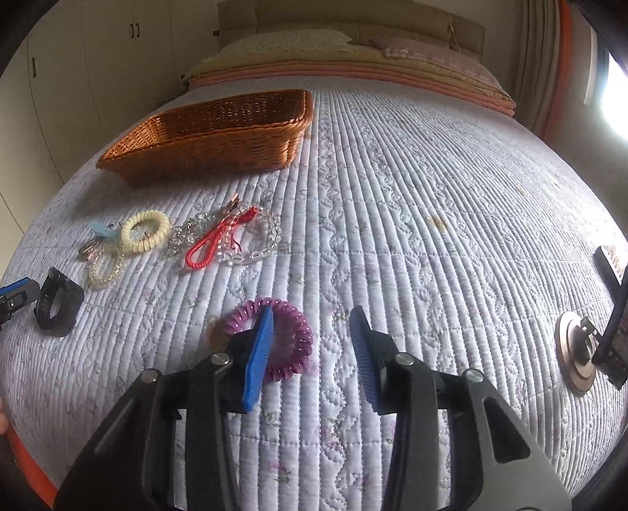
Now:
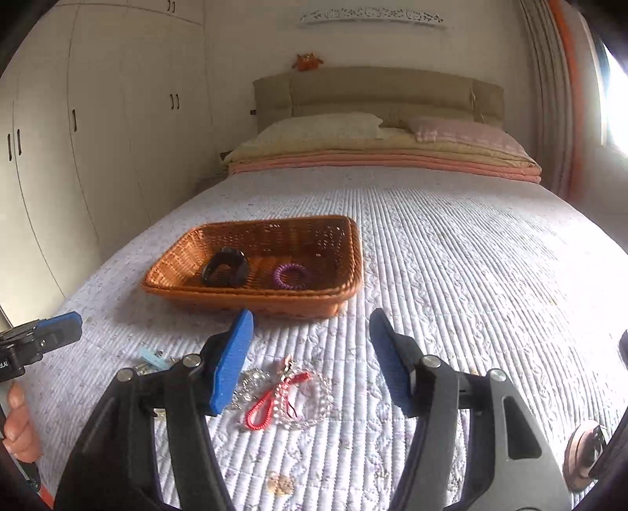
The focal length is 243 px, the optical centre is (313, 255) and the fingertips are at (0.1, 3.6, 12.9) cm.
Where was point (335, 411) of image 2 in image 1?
[283, 244]
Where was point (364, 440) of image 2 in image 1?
[317, 273]
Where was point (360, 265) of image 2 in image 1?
[311, 113]
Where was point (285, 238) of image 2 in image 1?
[240, 113]
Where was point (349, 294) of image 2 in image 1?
[297, 127]
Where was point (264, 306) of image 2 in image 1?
[214, 157]
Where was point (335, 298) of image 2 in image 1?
[282, 127]
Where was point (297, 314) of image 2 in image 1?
[246, 163]
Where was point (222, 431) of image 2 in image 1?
[162, 280]
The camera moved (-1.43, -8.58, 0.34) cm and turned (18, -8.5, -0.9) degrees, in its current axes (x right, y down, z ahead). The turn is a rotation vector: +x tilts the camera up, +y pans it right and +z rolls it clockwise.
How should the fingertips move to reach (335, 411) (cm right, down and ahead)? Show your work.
Same point in image 1: (283, 244)
Lens distortion: too large to triangulate
Estimated depth ~ 17.9 cm
Right of the camera ~ 1.9 cm
Down from the camera ~ 13.6 cm
From the fingertips = (right, down, depth) - fingertips = (1.9, 13.6, 17.9) - (0.1, 3.6, 12.9) = (1.8, 10.0, 5.0) cm
Would closing now pinch that exact spot? no
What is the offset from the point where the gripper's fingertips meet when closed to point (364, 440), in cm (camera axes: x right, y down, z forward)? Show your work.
Same point in image 1: (317, 273)
Lens distortion: too large to triangulate
Estimated depth ~ 15.2 cm
Right of the camera ~ 4.1 cm
Down from the camera ~ 15.0 cm
From the fingertips = (right, down, depth) - fingertips = (4.1, 15.0, 15.2) - (0.1, 3.6, 12.9) = (4.0, 11.4, 2.3) cm
Would closing now pinch that exact spot? no
